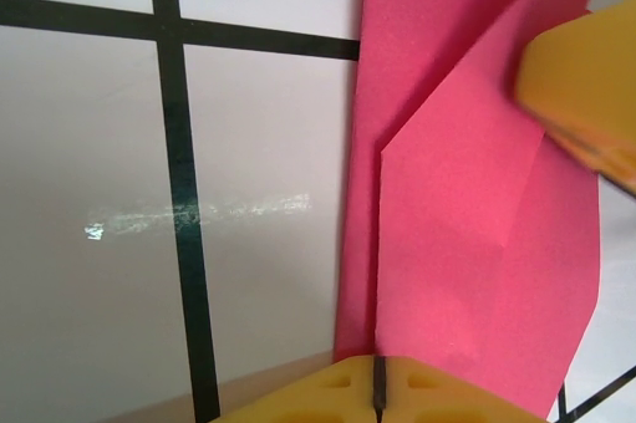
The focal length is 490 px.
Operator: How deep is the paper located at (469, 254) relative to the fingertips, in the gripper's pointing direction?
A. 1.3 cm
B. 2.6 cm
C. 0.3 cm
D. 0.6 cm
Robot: B
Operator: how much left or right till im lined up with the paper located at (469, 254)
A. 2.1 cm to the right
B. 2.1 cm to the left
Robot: A
